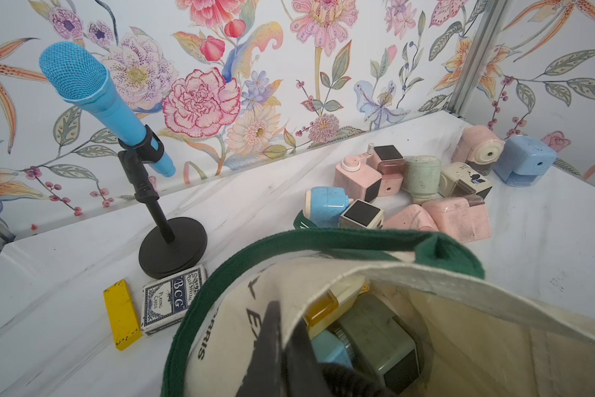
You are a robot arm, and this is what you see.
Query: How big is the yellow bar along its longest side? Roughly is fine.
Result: 9 centimetres.
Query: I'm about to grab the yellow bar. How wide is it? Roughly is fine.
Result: 4 centimetres.
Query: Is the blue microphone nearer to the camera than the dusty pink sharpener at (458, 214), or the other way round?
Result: The blue microphone.
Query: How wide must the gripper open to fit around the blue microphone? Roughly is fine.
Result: 4 centimetres.
